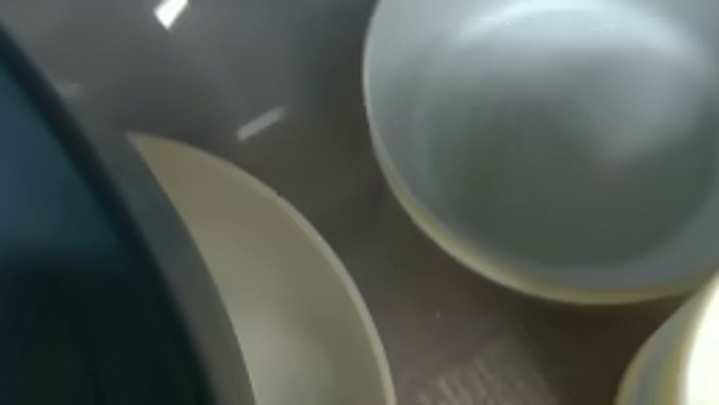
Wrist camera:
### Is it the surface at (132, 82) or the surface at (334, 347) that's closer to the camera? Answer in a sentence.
It looks like the surface at (334, 347) is nearer.

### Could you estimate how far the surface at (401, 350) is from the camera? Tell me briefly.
29.1 centimeters, roughly.

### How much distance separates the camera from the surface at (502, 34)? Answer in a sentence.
It's roughly 28.9 centimeters from the lens.

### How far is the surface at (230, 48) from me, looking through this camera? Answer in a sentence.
The depth is 33.1 centimeters.

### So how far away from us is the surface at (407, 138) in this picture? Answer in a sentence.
The camera is 27.7 centimeters from the surface at (407, 138).

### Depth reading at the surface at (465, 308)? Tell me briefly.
29.3 centimeters, roughly.

